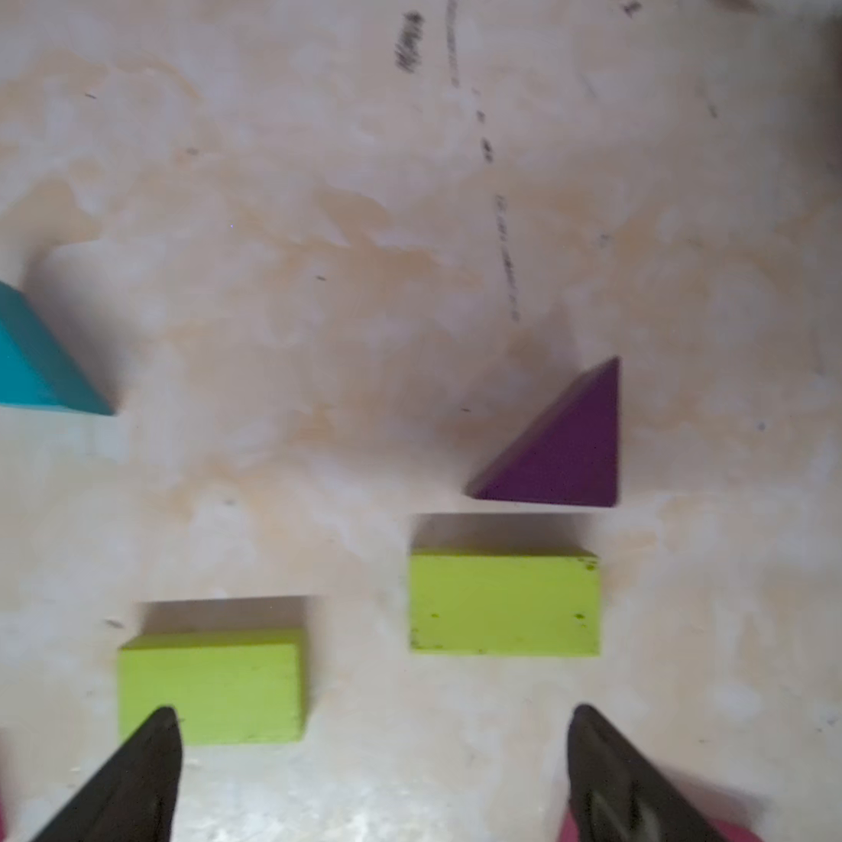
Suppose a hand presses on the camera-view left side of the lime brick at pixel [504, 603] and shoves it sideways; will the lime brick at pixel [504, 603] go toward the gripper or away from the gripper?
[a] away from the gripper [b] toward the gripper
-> [a]
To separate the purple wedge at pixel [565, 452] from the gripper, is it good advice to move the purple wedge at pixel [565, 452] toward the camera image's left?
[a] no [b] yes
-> [a]
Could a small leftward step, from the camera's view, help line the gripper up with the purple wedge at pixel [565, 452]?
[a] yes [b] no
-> [b]
